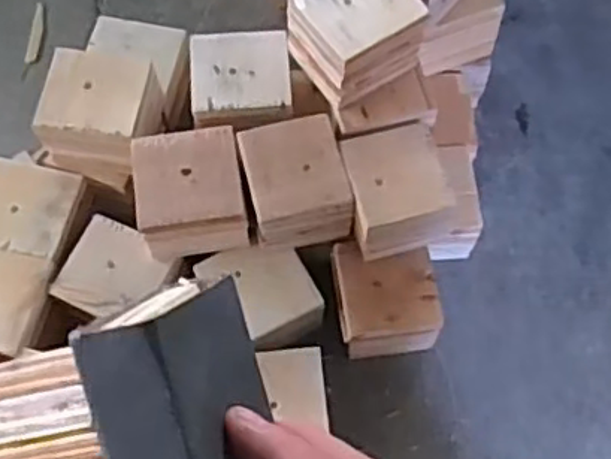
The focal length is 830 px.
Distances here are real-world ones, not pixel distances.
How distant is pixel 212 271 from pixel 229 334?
17.91 inches

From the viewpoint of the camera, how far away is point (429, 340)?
78.8 cm

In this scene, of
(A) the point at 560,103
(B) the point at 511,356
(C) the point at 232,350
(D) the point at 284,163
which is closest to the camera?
(C) the point at 232,350

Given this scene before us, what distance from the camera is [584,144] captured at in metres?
0.924

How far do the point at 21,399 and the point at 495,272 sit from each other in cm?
59.4

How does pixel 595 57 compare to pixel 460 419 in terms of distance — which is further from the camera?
pixel 595 57

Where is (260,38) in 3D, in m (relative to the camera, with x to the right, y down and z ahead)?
(-0.042, -0.181, 0.784)

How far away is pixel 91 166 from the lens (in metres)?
0.834

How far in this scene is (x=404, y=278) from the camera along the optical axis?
30.15 inches

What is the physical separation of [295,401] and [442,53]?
1.233 feet

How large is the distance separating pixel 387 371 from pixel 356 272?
0.367 feet

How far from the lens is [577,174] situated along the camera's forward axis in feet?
2.972

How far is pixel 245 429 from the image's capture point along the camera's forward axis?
0.302 meters

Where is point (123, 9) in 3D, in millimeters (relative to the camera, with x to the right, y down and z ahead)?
(-222, -268, 1011)

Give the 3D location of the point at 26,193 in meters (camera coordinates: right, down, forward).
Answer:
(-0.269, -0.035, 0.805)

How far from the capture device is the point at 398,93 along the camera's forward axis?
2.521ft

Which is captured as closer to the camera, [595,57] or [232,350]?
[232,350]

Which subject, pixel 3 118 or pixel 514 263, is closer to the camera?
pixel 514 263

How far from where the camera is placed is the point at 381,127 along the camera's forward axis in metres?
0.759

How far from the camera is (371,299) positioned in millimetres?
757

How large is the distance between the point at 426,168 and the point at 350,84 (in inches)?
3.96

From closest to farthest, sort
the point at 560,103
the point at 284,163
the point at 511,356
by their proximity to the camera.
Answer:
the point at 284,163 → the point at 511,356 → the point at 560,103

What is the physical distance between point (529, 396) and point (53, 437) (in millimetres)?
572
